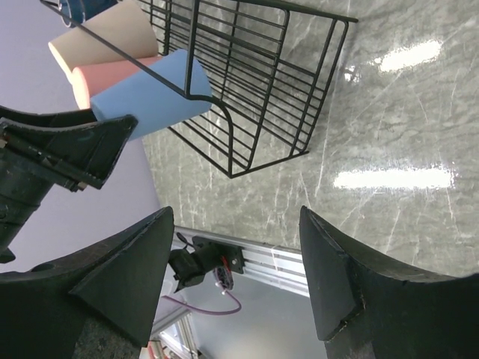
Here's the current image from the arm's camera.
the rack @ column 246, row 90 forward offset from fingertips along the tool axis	38.6 cm.
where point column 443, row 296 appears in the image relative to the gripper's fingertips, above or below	Below.
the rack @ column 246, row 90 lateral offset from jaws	0.5 cm right.
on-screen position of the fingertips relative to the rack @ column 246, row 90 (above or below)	Below.
